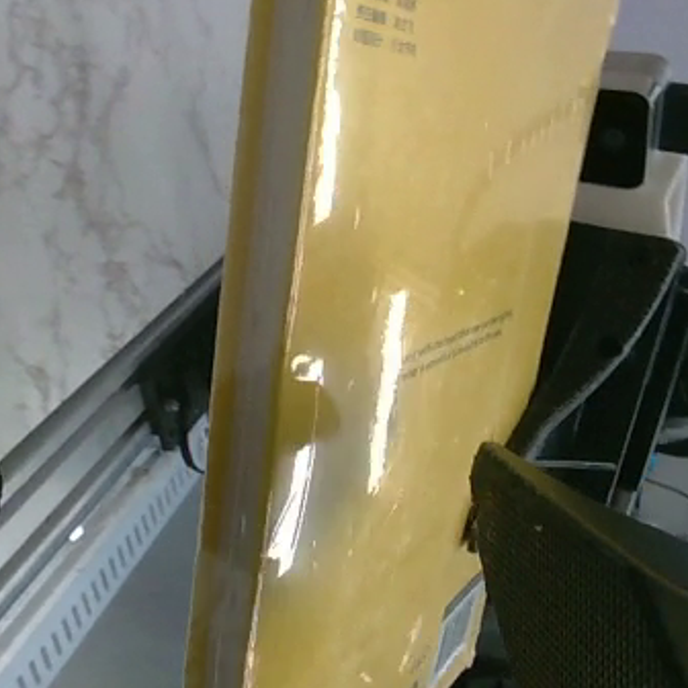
Is the pointing axis of your fingers within 40 mm of the yellow book? Answer yes or no. -> No.
How far in front of the end effector tip, along its axis, is the yellow book in millimetres? Digits only. -> 37
